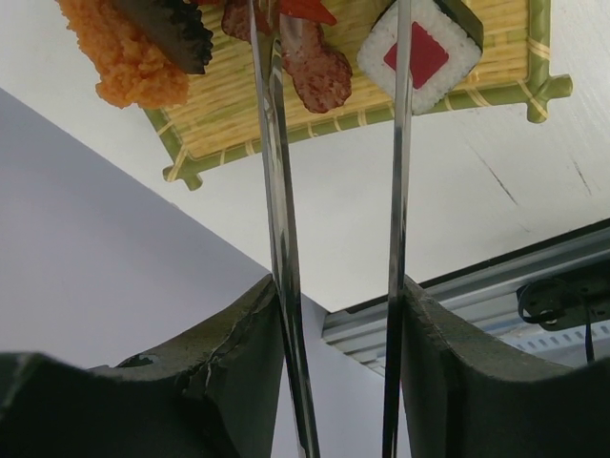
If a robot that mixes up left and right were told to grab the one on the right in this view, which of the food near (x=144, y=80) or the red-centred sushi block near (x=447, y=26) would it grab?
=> the food
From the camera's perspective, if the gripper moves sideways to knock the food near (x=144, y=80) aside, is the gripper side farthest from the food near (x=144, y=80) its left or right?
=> right
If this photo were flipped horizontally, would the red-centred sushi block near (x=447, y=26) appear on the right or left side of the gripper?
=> left
